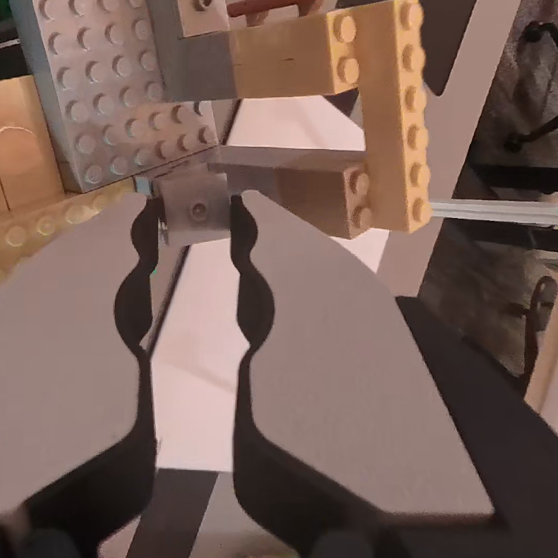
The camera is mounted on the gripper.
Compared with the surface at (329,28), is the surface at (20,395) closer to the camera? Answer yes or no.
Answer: yes
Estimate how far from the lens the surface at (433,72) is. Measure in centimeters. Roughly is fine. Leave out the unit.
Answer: 43
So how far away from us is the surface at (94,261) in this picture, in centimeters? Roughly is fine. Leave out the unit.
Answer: 10
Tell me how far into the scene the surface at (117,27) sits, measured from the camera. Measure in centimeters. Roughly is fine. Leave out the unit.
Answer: 13
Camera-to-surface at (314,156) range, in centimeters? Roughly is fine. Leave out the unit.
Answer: 14
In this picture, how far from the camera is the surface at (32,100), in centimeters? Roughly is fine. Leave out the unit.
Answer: 13
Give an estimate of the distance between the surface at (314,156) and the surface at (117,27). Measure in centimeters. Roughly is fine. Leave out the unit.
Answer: 6
